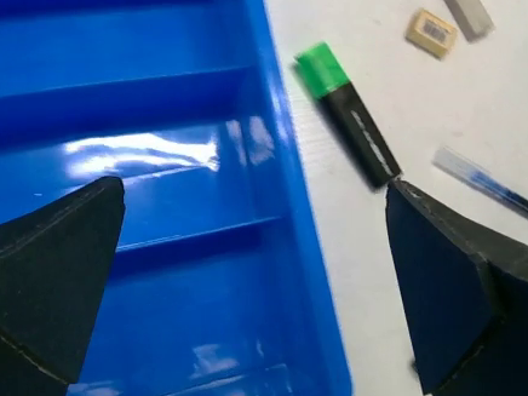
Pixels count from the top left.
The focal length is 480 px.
Q: Looking at this frame, how far are the fingertips from the blue tray seen at <256, 82> (centimeters)?
A: 10.6
